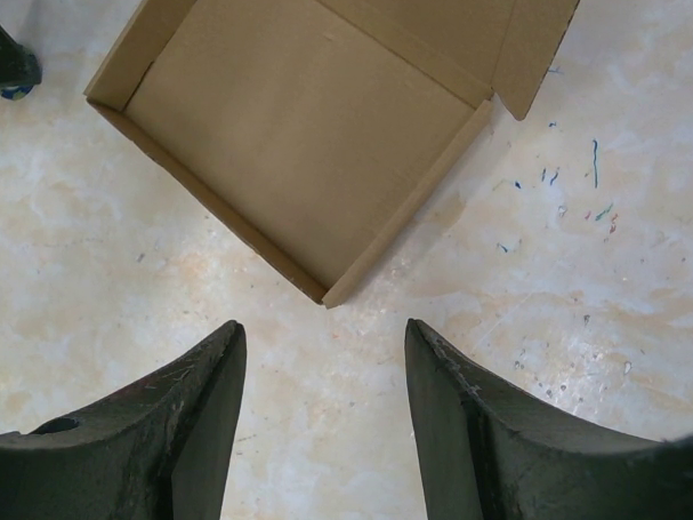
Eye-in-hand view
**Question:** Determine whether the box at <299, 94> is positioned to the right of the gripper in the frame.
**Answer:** no

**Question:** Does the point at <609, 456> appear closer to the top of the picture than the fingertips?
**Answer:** no

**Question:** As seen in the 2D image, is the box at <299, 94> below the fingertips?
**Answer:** no

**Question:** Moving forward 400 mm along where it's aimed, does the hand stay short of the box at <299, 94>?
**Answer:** no

